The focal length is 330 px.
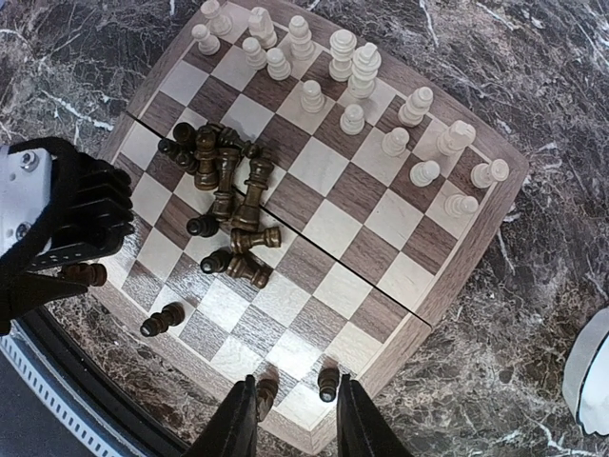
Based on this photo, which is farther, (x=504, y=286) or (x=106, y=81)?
(x=106, y=81)

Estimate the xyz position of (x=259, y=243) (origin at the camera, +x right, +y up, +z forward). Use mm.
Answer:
(-23, -9, 208)

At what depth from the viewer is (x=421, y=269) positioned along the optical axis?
208 mm

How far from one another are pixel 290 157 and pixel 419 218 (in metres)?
0.095

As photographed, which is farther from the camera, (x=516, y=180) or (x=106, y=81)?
(x=106, y=81)

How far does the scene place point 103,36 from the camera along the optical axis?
257mm

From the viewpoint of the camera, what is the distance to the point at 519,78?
0.714ft

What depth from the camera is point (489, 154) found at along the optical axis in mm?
201

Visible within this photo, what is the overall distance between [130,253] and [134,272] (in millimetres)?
15

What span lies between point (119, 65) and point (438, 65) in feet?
0.944

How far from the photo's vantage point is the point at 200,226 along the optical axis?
0.197 meters

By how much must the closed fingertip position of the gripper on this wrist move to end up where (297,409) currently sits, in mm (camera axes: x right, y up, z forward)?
(1, -84, 127)

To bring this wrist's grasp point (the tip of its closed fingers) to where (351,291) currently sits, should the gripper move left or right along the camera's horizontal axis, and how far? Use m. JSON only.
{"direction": "right", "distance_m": 0.037}

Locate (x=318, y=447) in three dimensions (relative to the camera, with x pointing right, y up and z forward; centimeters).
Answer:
(1.8, -17.3, 22.0)

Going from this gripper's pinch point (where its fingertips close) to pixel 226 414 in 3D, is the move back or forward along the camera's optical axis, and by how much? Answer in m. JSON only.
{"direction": "back", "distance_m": 0.021}

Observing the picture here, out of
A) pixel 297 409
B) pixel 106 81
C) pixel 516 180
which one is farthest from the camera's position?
pixel 106 81

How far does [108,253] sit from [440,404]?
27.1 cm

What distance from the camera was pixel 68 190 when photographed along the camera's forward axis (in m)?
0.082

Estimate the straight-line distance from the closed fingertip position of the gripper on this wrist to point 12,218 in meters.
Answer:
0.109

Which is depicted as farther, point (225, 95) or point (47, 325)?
point (47, 325)

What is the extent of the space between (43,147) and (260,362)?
194mm

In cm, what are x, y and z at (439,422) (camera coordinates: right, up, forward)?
(12.6, -16.9, 23.4)

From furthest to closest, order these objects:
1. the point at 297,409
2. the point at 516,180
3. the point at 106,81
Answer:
1. the point at 106,81
2. the point at 297,409
3. the point at 516,180

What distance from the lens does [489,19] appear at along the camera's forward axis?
218 mm

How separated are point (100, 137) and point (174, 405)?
10.13 inches

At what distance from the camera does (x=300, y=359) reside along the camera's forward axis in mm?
219

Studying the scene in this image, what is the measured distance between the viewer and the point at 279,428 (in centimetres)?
22.3
